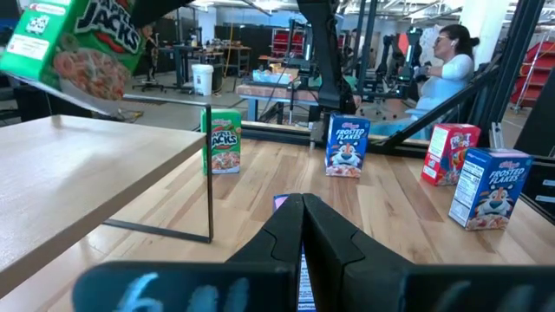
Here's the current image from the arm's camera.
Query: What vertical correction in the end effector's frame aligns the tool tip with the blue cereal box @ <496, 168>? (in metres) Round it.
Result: down: 0.09 m
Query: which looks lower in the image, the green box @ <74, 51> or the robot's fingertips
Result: the robot's fingertips
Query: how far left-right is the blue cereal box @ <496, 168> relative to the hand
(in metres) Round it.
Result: right: 0.30 m
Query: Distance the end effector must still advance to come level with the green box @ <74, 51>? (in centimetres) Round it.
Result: 16 cm
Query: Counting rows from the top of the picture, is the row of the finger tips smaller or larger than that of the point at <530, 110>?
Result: larger
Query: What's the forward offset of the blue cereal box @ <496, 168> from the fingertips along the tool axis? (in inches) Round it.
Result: 11 in
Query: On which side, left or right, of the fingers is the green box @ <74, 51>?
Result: left
